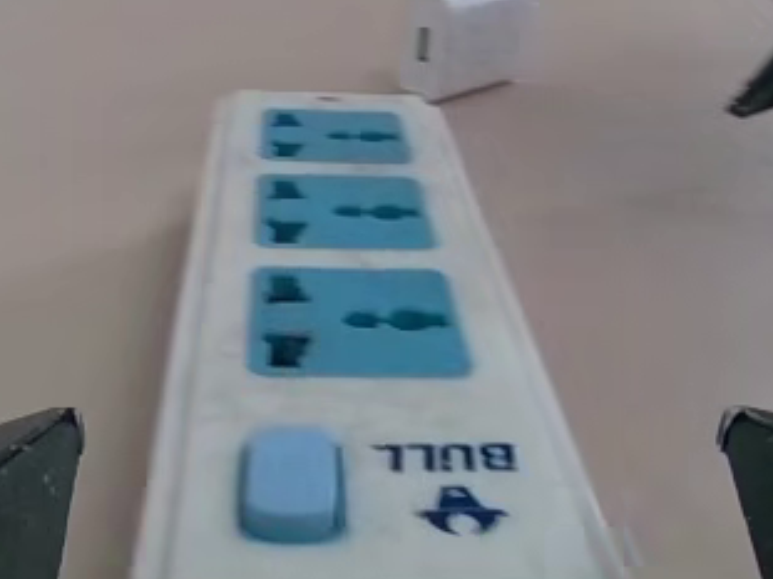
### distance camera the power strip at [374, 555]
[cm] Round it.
It's about 12cm away.

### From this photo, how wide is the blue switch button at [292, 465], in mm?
Looks like 12mm.

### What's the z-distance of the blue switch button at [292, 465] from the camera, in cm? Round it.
Its depth is about 12cm.

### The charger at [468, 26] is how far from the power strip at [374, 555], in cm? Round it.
Roughly 26cm in a straight line.

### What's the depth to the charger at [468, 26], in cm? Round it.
Close to 33cm.

